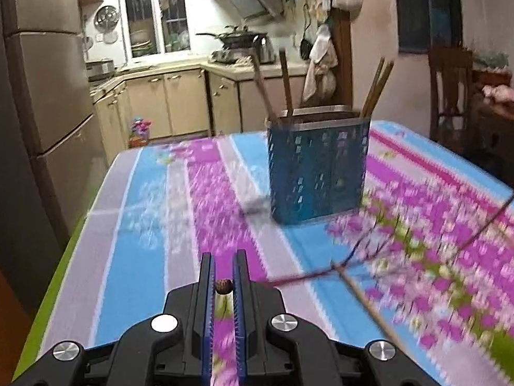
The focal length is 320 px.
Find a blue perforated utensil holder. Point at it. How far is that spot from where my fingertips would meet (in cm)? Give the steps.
Where the fingertips would meet: at (221, 259), depth ~ 13.1 cm
Blue perforated utensil holder: at (317, 170), depth ~ 41.1 cm
Forward = object depth - fingertip depth = 41.1 - 13.1 = 28.0 cm
Right of the fingertips ~ 12.6 cm
Down from the fingertips ~ -4.2 cm
Straight-line distance = sqrt(forward**2 + right**2 + down**2) = sqrt(28.0**2 + 12.6**2 + (-4.2)**2) = 31.0 cm
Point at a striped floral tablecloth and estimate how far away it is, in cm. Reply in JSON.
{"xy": [171, 218], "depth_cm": 49.4}
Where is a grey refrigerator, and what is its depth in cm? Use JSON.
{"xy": [35, 71], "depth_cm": 76.7}
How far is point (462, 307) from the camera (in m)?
0.25
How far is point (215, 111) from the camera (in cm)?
274.1
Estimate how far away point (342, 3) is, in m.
1.39
